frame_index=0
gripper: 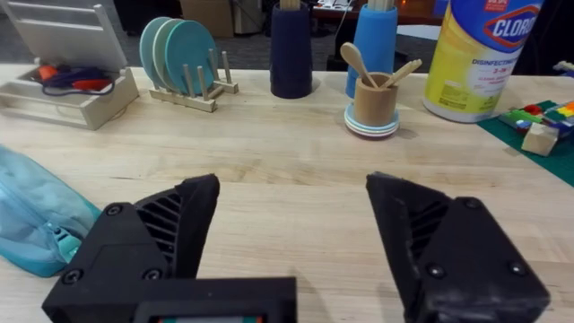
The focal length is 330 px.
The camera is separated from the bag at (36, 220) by 10.9 inches.
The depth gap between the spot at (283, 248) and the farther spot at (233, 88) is 9.2 inches.
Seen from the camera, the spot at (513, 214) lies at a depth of 14.3 inches.
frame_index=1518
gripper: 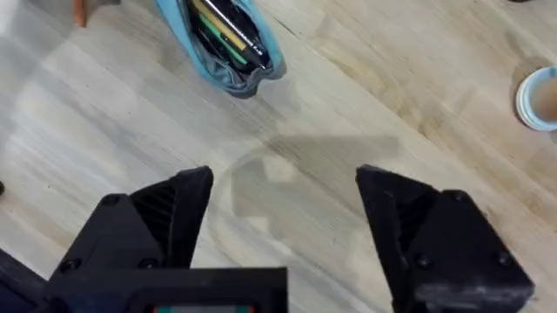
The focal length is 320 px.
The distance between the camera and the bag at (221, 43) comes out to 14.6 inches.
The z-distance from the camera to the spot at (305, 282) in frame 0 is 12.0 inches.
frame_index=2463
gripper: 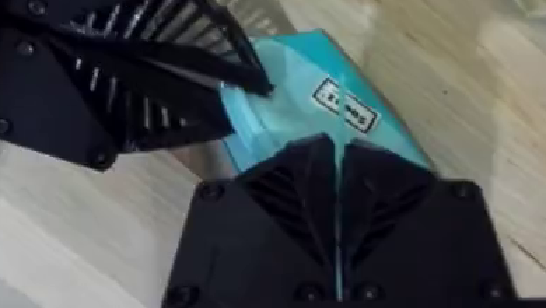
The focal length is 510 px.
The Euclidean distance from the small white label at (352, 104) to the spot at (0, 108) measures 5.7 inches.
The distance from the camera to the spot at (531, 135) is 10.8 inches.
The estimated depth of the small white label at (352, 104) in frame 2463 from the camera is 9.7 inches.
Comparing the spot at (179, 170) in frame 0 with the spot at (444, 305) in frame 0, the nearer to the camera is the spot at (444, 305) in frame 0.
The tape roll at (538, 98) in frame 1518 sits 15.7 inches from the camera.
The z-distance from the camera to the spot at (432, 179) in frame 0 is 16.0 inches.
